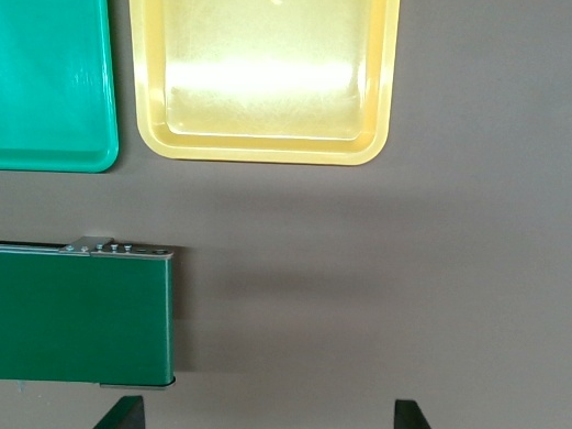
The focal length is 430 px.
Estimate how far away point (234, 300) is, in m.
0.530
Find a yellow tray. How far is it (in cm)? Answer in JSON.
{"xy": [250, 74], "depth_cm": 45.8}
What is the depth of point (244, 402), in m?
0.570
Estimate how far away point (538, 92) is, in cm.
47.3
